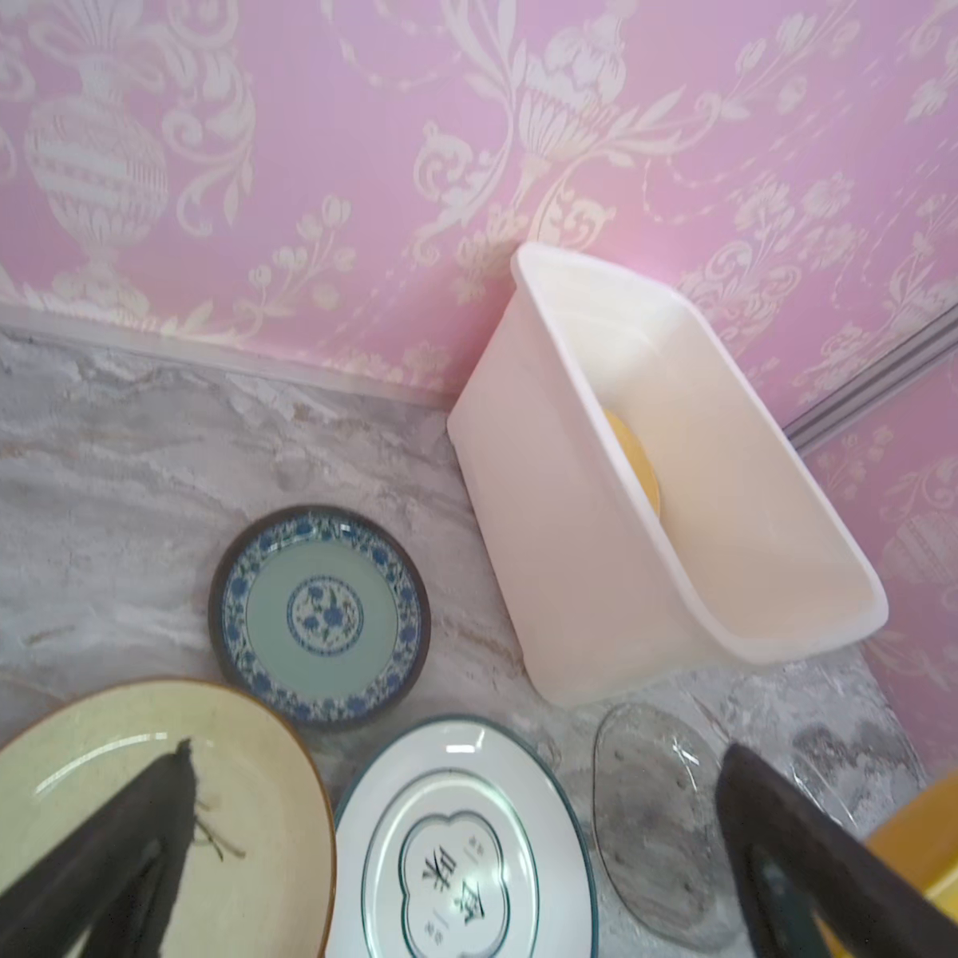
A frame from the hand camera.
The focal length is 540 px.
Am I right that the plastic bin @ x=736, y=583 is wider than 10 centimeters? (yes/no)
yes
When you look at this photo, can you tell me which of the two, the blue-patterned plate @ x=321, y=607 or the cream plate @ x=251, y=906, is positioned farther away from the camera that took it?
the blue-patterned plate
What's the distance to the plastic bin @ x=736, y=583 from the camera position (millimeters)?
Around 486 millimeters.
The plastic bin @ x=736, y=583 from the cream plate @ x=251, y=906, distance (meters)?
I'd say 0.431 meters.
